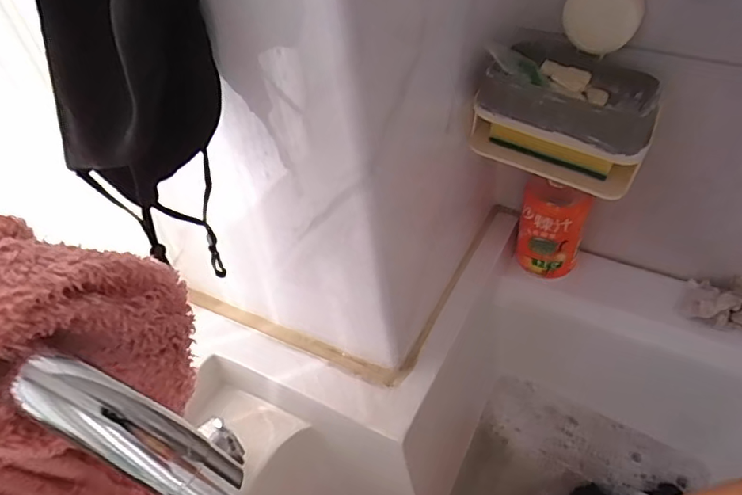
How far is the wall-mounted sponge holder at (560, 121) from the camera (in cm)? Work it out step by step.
Edge pixels: (478, 81), (651, 143)
Actual span ≈ 14.2 cm
Apparent span = √((651 − 478)² + (143 − 81)²) = 184 px
Focal length ≈ 530 px
Distance = focal length × actual span ÷ apparent span = 530 × 14.2 ÷ 184 = 40.9 cm
